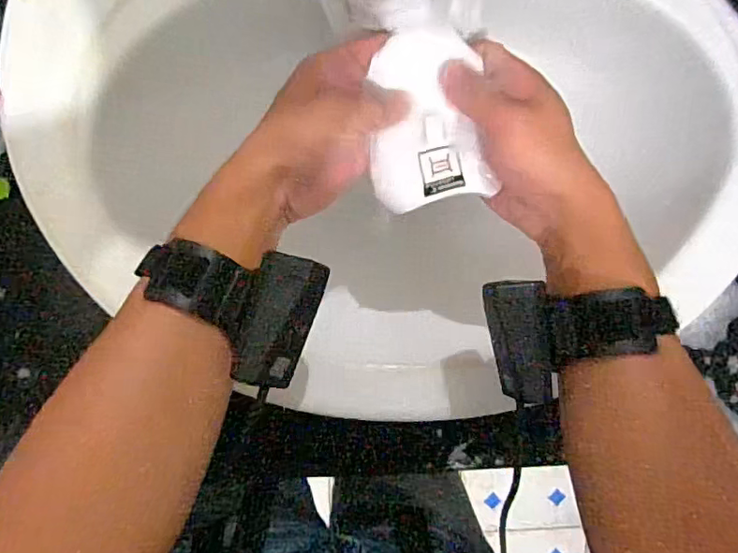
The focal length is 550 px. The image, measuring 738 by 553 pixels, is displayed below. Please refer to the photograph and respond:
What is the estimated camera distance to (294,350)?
294 millimetres

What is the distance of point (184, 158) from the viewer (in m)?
0.388

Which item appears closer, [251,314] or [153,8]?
[251,314]

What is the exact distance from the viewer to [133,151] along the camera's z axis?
1.234 feet

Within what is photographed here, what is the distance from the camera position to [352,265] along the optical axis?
1.532ft

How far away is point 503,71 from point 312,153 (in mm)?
125

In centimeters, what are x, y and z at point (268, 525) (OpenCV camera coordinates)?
(-8.4, 20.6, 47.4)

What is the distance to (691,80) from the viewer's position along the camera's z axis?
39.4 centimetres

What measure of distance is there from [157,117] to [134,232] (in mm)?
82

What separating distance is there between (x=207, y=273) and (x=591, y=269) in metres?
0.216

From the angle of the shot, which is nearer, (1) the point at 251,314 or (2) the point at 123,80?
(1) the point at 251,314

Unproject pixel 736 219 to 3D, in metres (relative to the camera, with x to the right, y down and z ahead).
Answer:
(0.271, -0.043, 0.403)

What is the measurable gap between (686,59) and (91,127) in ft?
1.382

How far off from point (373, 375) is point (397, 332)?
4.3 centimetres

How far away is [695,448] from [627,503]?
4.6 cm

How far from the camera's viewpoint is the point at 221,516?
0.457m

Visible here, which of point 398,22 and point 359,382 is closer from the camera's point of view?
point 398,22

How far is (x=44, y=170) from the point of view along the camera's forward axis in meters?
0.358

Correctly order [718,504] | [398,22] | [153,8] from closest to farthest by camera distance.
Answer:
[718,504] < [398,22] < [153,8]

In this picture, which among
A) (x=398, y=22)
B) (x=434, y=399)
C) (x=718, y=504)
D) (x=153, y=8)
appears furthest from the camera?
(x=434, y=399)

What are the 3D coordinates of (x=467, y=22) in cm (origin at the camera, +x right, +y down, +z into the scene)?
(6.1, -15.7, 33.1)

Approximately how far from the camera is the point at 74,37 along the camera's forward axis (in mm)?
345

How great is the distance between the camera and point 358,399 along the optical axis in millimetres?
406
